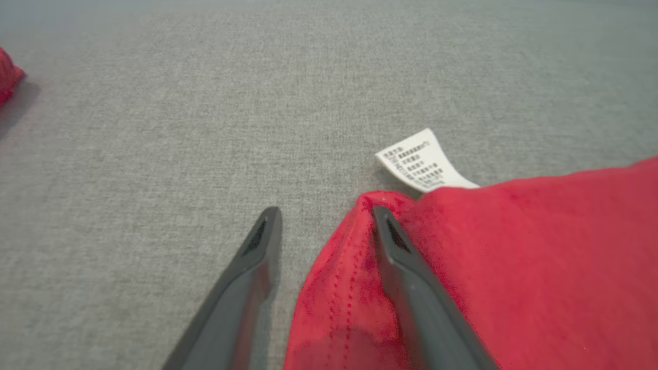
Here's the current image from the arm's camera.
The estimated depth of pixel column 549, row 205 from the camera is 9.9 centimeters.
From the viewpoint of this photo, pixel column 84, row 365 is 7.8 centimeters away.
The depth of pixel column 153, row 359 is 7.9 centimeters.
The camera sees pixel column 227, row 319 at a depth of 6.4 centimeters.
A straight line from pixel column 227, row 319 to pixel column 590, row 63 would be 22.5 centimeters long.
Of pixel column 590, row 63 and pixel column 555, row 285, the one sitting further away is pixel column 590, row 63.
